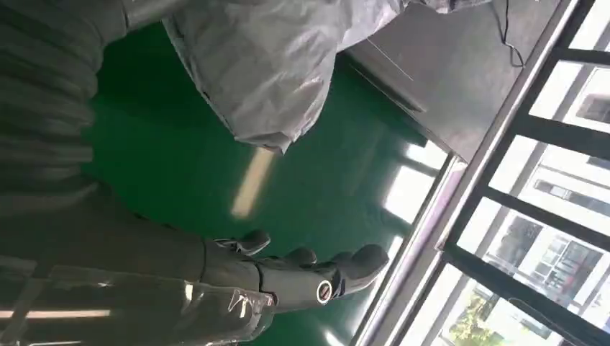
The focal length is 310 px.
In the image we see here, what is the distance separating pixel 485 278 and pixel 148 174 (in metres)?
2.06

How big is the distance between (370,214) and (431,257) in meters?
1.54

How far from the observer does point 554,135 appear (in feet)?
5.81

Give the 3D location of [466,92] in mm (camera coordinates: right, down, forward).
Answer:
(235, -120, 451)

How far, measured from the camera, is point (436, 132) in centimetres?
44.7

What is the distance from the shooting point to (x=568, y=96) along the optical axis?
177.1 centimetres

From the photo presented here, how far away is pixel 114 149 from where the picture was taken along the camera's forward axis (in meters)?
0.21

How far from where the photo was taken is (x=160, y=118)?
0.23 meters

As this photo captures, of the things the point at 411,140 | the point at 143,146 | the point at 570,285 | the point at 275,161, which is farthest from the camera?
the point at 570,285

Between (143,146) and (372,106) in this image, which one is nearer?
(143,146)

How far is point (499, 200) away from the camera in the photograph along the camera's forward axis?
6.128ft

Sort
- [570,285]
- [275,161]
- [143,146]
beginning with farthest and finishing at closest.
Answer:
1. [570,285]
2. [275,161]
3. [143,146]

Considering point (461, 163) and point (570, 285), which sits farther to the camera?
point (570, 285)

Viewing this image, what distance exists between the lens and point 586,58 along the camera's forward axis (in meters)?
1.70

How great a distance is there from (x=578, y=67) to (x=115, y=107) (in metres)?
2.36

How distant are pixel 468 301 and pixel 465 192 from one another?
68.4cm

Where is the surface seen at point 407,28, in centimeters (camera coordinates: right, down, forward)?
(9.5, -13.7, 28.9)

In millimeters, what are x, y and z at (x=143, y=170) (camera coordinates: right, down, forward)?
(-122, -4, 233)

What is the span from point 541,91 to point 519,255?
38.30 inches

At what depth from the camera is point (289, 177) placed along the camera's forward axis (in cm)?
33.4

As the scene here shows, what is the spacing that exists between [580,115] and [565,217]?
578 millimetres

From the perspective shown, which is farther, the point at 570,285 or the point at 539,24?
the point at 570,285

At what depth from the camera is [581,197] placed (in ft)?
5.47
